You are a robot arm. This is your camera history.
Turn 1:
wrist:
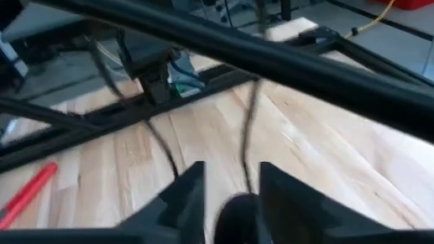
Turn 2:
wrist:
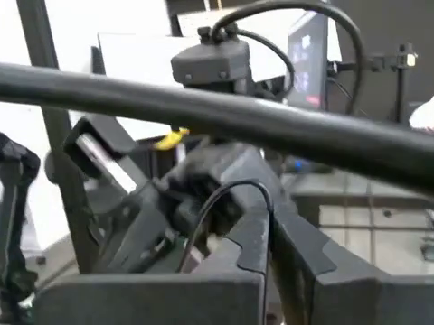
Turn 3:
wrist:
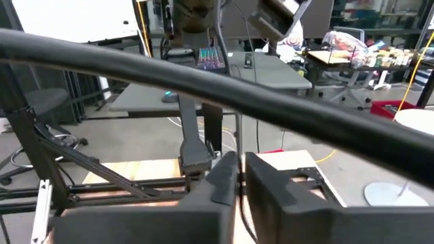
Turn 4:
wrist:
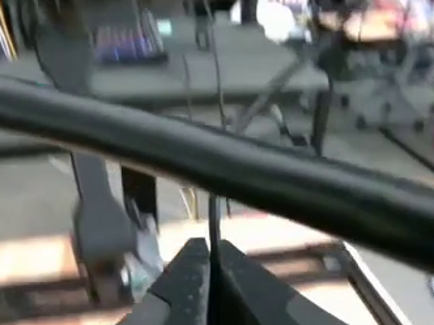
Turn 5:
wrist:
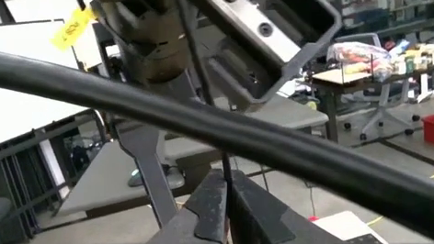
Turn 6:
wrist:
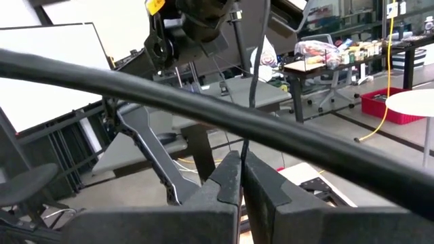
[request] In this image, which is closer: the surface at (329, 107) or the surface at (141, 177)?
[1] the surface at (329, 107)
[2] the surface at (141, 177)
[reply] [2] the surface at (141, 177)
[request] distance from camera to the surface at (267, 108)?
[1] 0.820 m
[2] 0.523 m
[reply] [1] 0.820 m
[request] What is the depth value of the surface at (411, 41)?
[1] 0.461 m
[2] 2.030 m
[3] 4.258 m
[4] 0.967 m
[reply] [2] 2.030 m
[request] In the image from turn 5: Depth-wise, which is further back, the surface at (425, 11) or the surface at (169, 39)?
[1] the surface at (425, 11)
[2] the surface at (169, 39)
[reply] [1] the surface at (425, 11)
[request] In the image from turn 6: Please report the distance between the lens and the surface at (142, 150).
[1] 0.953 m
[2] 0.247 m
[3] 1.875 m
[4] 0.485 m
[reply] [4] 0.485 m
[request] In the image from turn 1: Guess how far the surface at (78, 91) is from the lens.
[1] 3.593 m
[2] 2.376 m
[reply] [2] 2.376 m
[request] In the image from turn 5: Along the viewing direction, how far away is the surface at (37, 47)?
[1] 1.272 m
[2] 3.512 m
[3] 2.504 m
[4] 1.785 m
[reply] [3] 2.504 m
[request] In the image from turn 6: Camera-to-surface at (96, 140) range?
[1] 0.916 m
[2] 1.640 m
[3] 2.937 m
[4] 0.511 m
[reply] [3] 2.937 m
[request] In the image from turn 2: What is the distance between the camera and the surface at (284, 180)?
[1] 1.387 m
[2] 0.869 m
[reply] [2] 0.869 m
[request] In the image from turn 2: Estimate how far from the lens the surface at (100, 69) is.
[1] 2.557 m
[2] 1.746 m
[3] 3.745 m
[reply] [1] 2.557 m
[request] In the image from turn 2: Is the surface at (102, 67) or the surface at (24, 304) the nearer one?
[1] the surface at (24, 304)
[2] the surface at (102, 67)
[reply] [1] the surface at (24, 304)
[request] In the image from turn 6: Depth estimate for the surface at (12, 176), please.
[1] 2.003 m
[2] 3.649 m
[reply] [1] 2.003 m
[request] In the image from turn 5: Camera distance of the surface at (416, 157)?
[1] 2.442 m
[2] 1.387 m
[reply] [1] 2.442 m
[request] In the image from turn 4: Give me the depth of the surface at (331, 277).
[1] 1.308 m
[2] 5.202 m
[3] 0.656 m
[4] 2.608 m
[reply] [3] 0.656 m
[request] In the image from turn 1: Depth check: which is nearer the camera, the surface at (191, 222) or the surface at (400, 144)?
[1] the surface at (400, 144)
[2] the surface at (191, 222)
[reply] [2] the surface at (191, 222)
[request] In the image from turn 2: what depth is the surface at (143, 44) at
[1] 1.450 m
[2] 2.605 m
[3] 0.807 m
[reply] [2] 2.605 m
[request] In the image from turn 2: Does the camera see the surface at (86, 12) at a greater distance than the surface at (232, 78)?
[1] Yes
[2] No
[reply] [1] Yes
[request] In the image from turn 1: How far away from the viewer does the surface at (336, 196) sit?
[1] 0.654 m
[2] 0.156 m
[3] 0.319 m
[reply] [3] 0.319 m
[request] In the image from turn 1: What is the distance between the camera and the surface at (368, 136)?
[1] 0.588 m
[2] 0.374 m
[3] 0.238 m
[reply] [2] 0.374 m
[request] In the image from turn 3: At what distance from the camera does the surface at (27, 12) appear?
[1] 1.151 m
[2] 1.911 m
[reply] [2] 1.911 m
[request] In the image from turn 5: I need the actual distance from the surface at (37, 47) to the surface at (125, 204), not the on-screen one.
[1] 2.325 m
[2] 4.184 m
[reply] [1] 2.325 m
